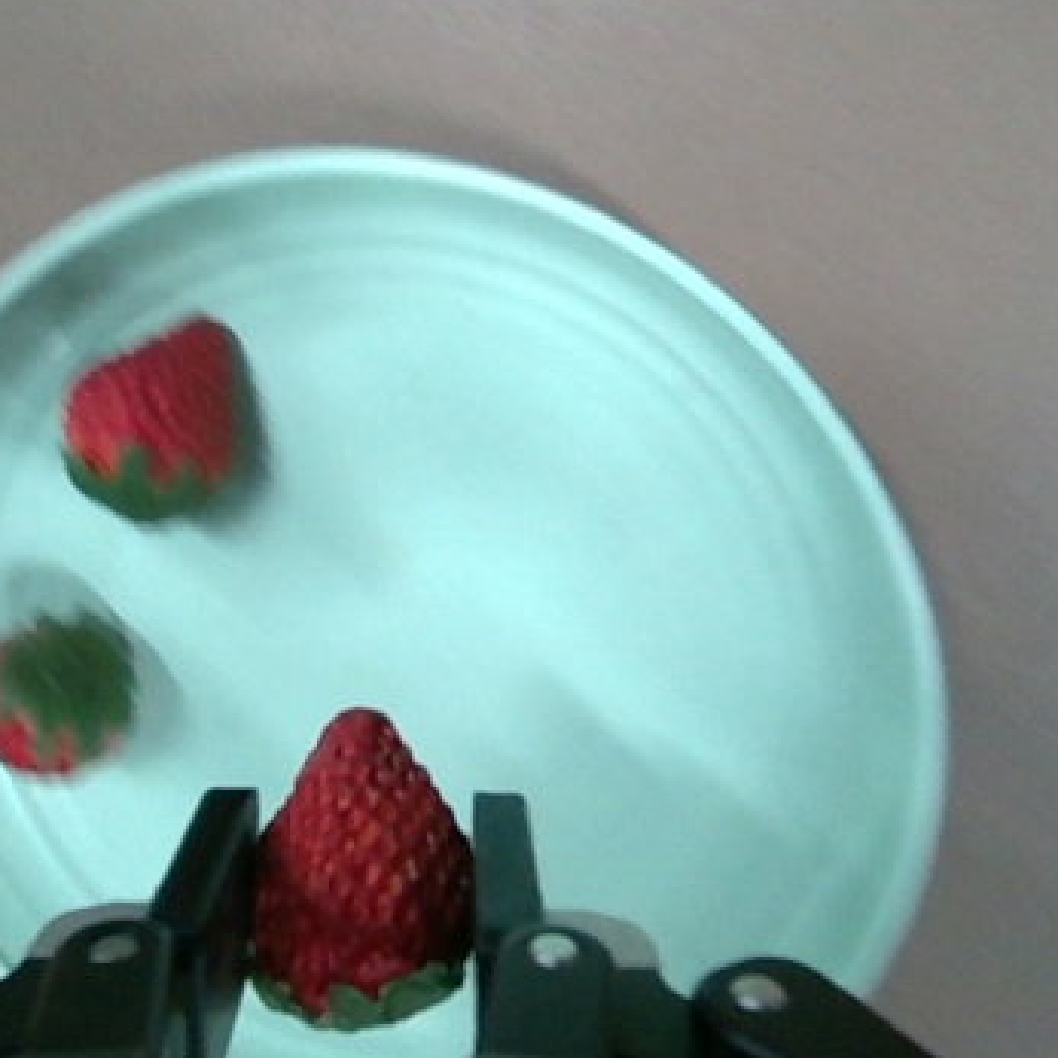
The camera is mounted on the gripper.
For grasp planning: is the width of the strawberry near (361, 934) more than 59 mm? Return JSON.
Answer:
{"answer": false}
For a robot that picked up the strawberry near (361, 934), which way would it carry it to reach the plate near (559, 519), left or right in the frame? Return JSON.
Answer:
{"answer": "right"}
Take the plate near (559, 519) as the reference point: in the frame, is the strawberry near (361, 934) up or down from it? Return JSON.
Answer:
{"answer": "down"}
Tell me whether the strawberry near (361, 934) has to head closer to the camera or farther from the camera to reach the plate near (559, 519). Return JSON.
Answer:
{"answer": "farther"}
